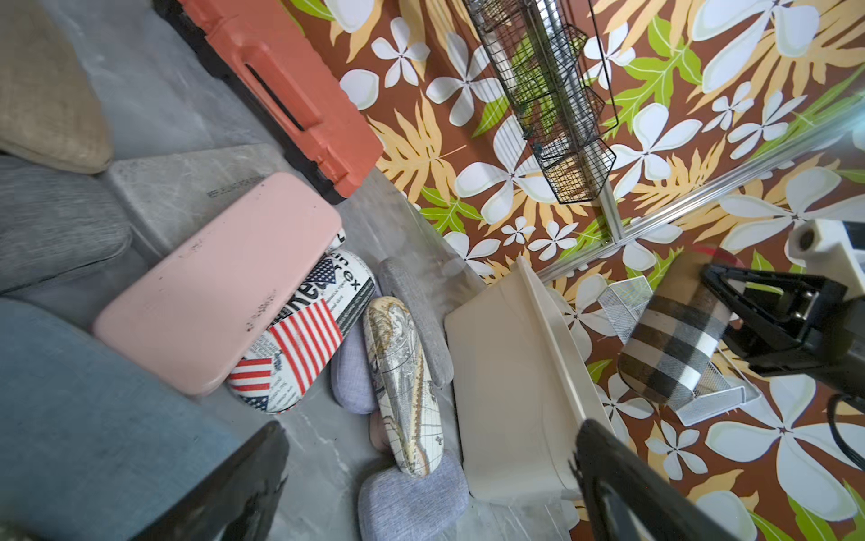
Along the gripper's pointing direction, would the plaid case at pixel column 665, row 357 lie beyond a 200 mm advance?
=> no
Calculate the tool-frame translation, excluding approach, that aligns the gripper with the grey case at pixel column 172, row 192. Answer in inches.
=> 7.2 to the left and 1.4 up
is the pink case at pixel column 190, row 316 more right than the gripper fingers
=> no
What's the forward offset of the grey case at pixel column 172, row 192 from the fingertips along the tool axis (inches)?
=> 6.0
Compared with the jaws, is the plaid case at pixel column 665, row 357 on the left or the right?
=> right
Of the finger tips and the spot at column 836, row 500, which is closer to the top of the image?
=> the finger tips
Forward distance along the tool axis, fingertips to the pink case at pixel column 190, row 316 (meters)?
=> 0.085
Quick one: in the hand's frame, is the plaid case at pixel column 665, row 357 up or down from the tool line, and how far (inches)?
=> 4.1 down
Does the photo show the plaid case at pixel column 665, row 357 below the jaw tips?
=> no
